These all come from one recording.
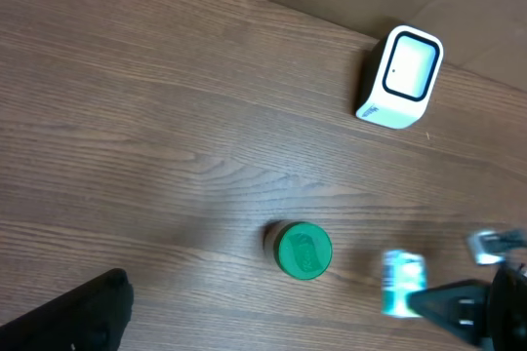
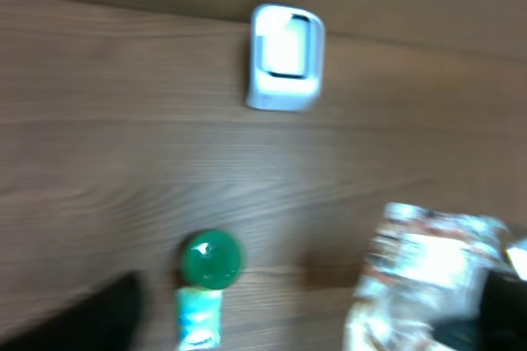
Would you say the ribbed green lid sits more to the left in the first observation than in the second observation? no
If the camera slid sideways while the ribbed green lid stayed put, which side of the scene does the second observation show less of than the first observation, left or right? left
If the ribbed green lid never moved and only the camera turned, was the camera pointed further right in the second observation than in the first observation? yes
